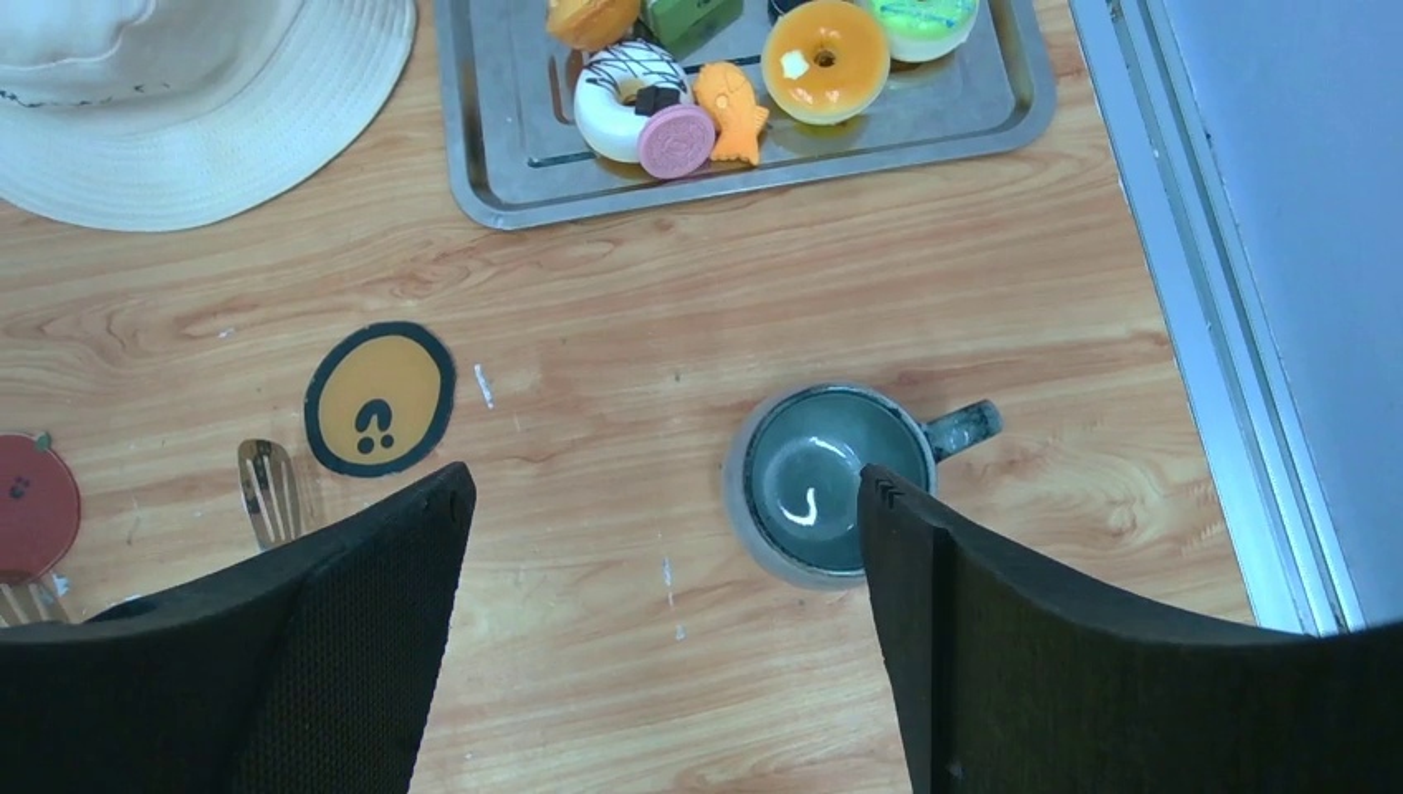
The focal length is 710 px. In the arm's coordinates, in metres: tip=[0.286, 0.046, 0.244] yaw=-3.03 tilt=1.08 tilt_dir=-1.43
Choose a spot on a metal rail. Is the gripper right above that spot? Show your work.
Metal rail: pixel (1226, 331)
Spot straight below the gripper: (704, 524)
Error right in the image: about 0.294 m
Error up in the image: about 0.108 m
Image right, in the arm's axes = (cos(yaw), sin(yaw)) = (cos(-3.03), sin(-3.03)) = (-0.994, -0.111)
Image up, in the arm's axes = (-sin(yaw), cos(yaw)) = (0.111, -0.994)
Move = error right * image right + error up * image up = 0.294 * (-0.994, -0.111) + 0.108 * (0.111, -0.994) = (-0.280, -0.140) m
Goal = tip + move = (0.286, 0.046) + (-0.280, -0.140) = (0.006, -0.094) m
Length of the move = sqrt((-0.280)^2 + (-0.140)^2) = 0.313 m
Lined up (within 0.02 m)? 0.313 >= 0.02, so no
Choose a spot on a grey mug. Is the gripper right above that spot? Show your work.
Grey mug: pixel (818, 480)
Spot straight below the gripper: (704, 524)
Error right in the image: about 0.059 m
Error up in the image: about 0.023 m
Image right, in the arm's axes = (cos(yaw), sin(yaw)) = (cos(-3.03), sin(-3.03)) = (-0.994, -0.111)
Image up, in the arm's axes = (-sin(yaw), cos(yaw)) = (0.111, -0.994)
Move = error right * image right + error up * image up = 0.059 * (-0.994, -0.111) + 0.023 * (0.111, -0.994) = (-0.056, -0.029) m
Goal = tip + move = (0.286, 0.046) + (-0.056, -0.029) = (0.230, 0.017) m
Length of the move = sqrt((-0.056)^2 + (-0.029)^2) = 0.063 m
Lined up (within 0.02 m)? 0.063 >= 0.02, so no
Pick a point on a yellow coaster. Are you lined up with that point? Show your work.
Yellow coaster: pixel (378, 399)
Spot straight below the gripper: (704, 524)
Error right in the image: about -0.182 m
Error up in the image: about 0.068 m
Image right, in the arm's axes = (cos(yaw), sin(yaw)) = (cos(-3.03), sin(-3.03)) = (-0.994, -0.111)
Image up, in the arm's axes = (-sin(yaw), cos(yaw)) = (0.111, -0.994)
Move = error right * image right + error up * image up = -0.182 * (-0.994, -0.111) + 0.068 * (0.111, -0.994) = (0.188, -0.047) m
Goal = tip + move = (0.286, 0.046) + (0.188, -0.047) = (0.474, -0.001) m
Length of the move = sqrt(0.188^2 + (-0.047)^2) = 0.194 m
Lined up (within 0.02 m)? 0.194 >= 0.02, so no
